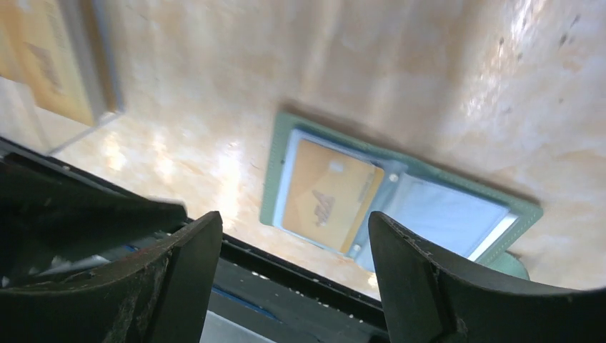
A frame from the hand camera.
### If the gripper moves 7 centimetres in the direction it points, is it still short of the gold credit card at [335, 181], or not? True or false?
False.

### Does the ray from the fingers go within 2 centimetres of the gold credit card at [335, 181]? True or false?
False.

